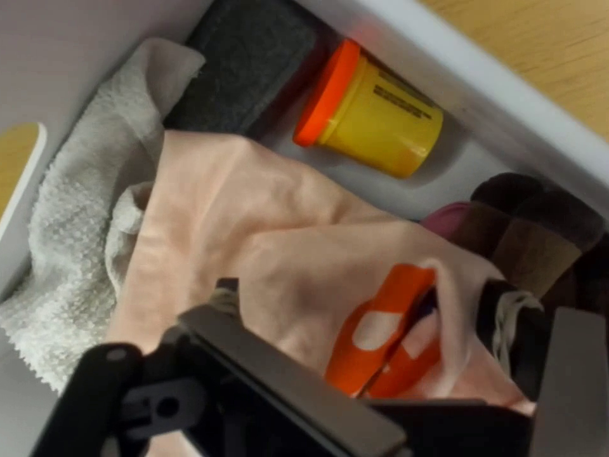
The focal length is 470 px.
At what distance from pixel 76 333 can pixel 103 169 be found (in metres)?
0.079

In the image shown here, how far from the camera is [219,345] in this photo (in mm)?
101

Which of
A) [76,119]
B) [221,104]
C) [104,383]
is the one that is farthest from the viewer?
[221,104]

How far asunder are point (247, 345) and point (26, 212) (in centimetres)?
14.9

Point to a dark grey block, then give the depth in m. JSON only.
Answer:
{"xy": [251, 63], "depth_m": 0.204}

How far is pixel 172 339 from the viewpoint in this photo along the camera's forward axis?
0.377 feet

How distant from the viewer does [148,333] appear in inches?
7.10

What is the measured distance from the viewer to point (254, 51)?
203 millimetres

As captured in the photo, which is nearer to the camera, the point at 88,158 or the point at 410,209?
the point at 88,158

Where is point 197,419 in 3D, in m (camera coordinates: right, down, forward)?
(-0.025, 0.044, 0.105)

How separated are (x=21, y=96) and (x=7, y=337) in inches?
7.49

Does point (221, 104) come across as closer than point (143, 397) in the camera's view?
No

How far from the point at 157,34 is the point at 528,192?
0.172 meters

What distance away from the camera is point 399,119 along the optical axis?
8.00 inches

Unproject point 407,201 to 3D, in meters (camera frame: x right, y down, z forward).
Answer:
(0.055, -0.014, 0.253)

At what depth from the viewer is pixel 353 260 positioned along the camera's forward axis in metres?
0.171

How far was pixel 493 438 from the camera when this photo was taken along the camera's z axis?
0.270 ft

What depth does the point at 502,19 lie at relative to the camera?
230 millimetres

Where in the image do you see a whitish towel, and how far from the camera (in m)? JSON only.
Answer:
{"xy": [74, 209], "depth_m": 0.195}
